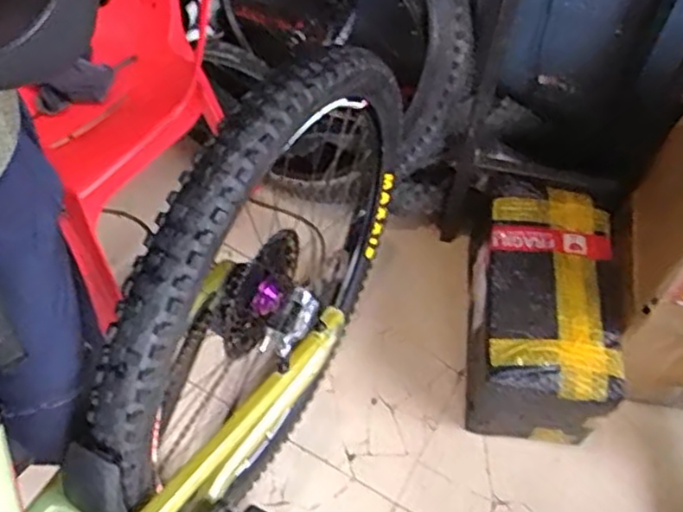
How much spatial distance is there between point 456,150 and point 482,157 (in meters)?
0.048

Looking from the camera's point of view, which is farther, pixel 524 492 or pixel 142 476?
pixel 524 492

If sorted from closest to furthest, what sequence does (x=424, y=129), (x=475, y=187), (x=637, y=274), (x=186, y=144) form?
(x=637, y=274) < (x=424, y=129) < (x=475, y=187) < (x=186, y=144)

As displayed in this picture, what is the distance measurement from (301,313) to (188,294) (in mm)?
227

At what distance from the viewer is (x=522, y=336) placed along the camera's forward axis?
104.7 centimetres

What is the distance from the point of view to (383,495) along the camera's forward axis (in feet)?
3.668

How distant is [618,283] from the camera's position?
1078 millimetres

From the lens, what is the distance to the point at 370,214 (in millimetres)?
1133

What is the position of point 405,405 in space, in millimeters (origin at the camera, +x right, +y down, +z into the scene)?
(113, 262, 1207)

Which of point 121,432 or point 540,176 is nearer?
point 121,432

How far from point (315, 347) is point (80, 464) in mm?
306

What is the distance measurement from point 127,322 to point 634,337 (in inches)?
30.29

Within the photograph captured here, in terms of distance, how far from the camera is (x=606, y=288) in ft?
3.621

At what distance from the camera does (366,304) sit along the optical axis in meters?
1.318

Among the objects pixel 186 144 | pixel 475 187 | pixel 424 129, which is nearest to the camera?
pixel 424 129

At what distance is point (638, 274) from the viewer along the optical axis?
1.031 metres

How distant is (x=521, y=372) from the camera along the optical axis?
991mm

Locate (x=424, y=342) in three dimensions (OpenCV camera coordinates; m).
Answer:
(0.157, 0.164, 1.307)

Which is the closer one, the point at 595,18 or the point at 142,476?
the point at 142,476

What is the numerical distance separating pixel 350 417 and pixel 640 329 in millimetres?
492

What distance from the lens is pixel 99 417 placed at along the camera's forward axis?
625 mm

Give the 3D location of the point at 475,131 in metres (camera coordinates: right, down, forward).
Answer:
(0.222, -0.208, 1.138)

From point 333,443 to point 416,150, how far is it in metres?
0.519
